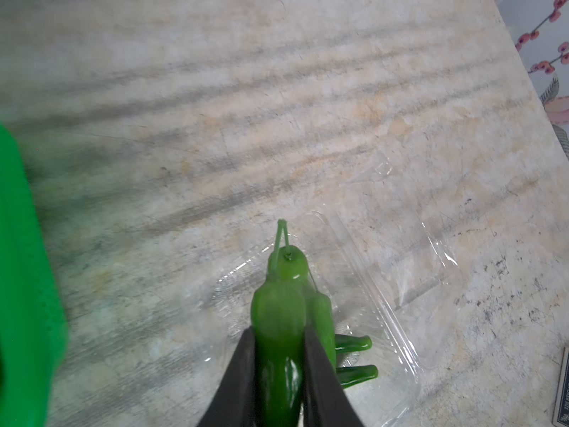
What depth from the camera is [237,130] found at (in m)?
0.243

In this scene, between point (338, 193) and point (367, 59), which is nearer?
point (338, 193)

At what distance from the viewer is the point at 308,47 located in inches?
11.13

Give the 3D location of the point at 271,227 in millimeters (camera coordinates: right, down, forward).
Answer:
(-13, 12, 238)

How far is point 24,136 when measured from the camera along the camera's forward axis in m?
0.192

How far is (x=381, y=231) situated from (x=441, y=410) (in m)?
0.184

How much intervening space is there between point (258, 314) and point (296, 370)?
0.023 m

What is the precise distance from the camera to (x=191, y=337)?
0.205 metres

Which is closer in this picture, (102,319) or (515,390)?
(102,319)

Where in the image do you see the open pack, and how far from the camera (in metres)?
[404,281], 0.270 metres

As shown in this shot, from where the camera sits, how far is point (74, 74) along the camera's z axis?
0.209 meters

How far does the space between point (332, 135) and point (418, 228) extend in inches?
5.68

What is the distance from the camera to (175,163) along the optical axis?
0.729 feet

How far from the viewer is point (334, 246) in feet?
0.831

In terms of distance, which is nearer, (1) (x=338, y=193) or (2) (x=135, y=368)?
(2) (x=135, y=368)

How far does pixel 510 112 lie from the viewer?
0.363m

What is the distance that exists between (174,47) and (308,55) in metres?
0.148

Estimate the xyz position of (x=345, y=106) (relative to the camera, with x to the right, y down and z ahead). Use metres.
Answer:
(0.072, -0.120, 0.284)
